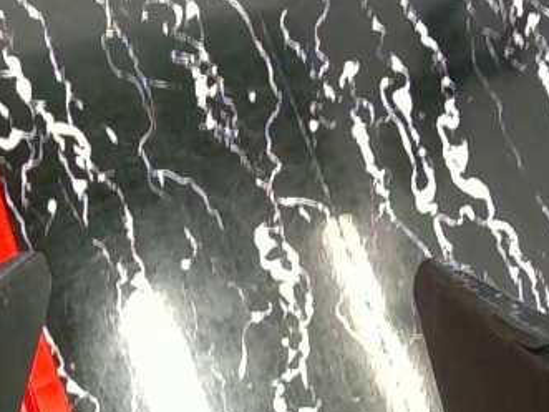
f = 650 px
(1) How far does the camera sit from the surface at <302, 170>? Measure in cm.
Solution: I'd estimate 45.4 cm.
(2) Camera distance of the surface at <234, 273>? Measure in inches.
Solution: Approximately 16.7 in.
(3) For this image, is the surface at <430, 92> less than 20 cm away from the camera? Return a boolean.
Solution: false
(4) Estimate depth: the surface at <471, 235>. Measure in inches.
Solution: That's 19.5 in.
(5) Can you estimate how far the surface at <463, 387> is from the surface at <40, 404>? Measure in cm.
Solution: Roughly 23.2 cm.
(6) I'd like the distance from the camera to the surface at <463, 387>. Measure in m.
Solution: 0.123 m, roughly.
